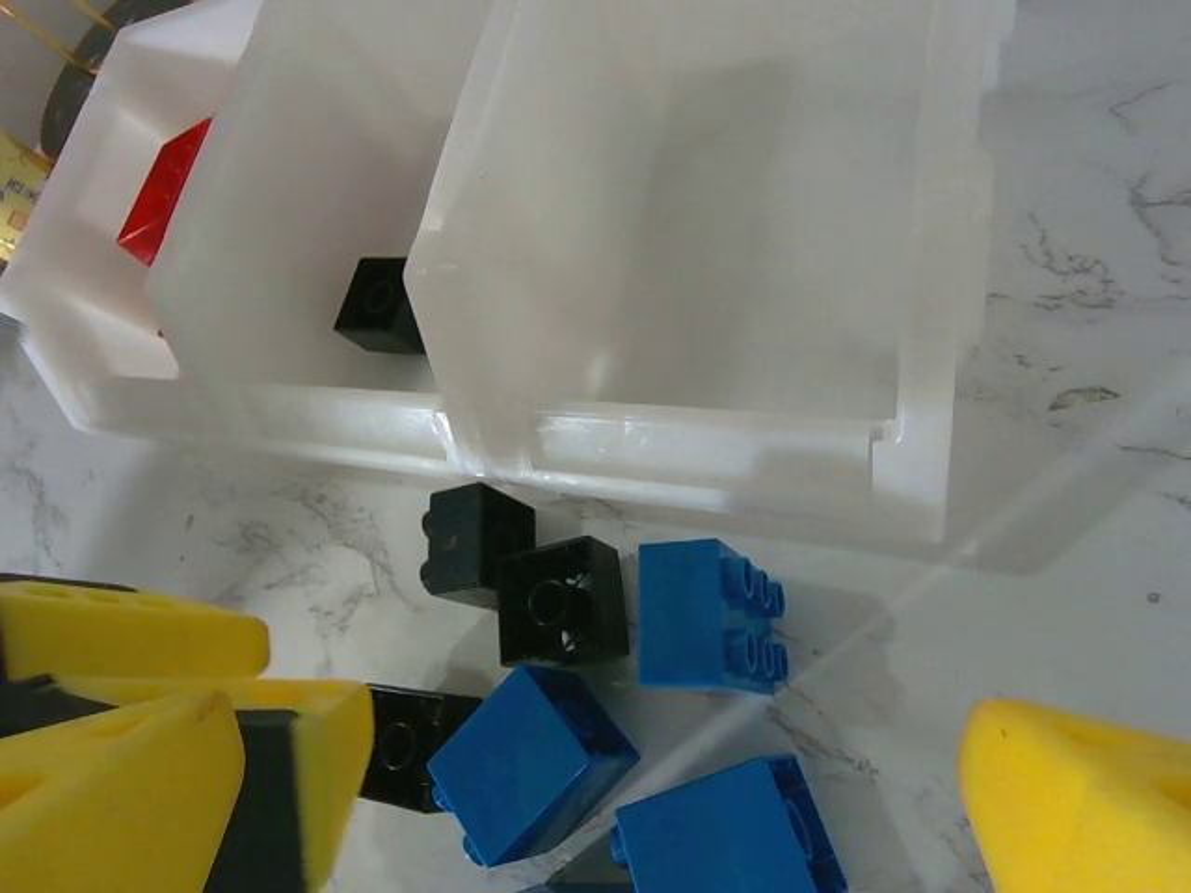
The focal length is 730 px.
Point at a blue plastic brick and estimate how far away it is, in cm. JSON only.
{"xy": [540, 754], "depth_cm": 18.1}
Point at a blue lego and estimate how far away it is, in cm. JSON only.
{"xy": [741, 828], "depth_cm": 15.6}
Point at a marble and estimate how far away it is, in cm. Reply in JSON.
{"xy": [1052, 596], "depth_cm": 17.1}
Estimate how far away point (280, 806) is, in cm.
12.1
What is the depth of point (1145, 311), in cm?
18.1
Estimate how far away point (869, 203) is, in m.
0.223
